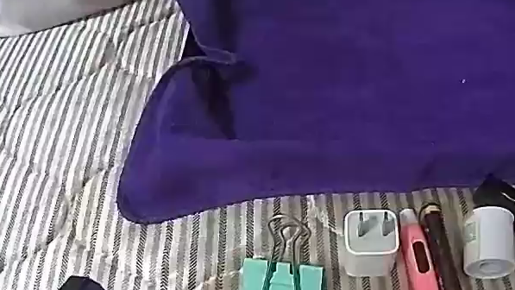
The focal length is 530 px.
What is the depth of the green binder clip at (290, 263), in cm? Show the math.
Actual size ~ 3.8 cm
Edge pixels: (247, 258), (320, 267)
Size in pixels = sqrt((320 - 247)**2 + (267 - 258)**2) = 74 px
Distance from the camera = focal length * actual size / size in pixels = 530 * 3.8 / 74 = 27.2 cm
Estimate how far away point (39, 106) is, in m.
0.358
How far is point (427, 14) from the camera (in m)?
0.429
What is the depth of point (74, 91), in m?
0.370
